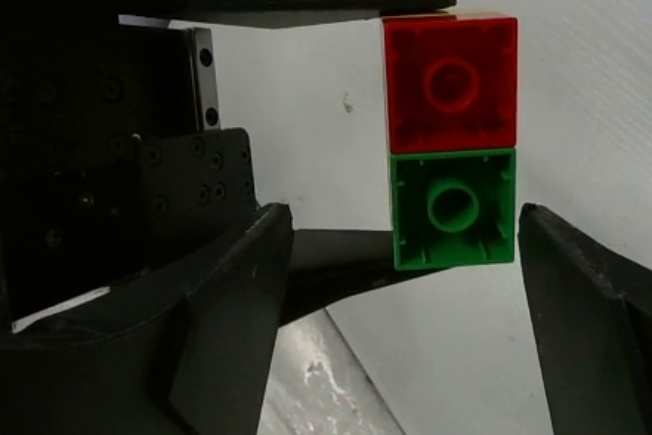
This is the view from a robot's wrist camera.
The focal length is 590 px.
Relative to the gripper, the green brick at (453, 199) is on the right.
